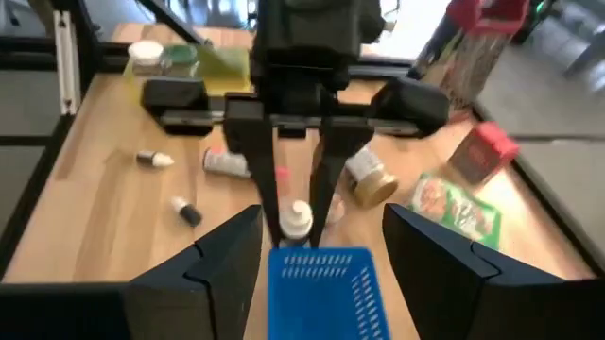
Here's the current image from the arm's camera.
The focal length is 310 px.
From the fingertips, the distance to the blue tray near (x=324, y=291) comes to 27.7 cm.
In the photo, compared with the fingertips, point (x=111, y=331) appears lower.
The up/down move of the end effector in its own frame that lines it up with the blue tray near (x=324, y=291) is 20.3 cm down.
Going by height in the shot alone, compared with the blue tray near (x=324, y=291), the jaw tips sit higher.
